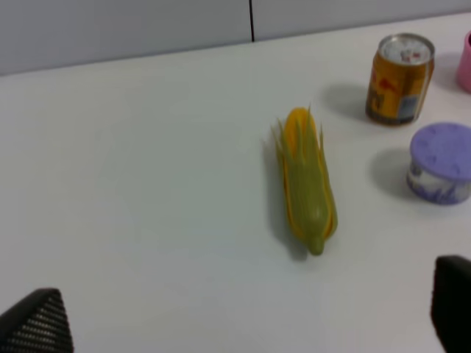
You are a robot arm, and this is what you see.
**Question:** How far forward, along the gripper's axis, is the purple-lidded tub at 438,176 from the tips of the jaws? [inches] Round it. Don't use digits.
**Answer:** Twelve inches

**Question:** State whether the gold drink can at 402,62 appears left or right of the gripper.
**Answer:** Right

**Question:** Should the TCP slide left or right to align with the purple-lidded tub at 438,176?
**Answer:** Right

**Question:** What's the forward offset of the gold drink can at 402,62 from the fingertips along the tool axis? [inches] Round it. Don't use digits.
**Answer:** Fifteen inches

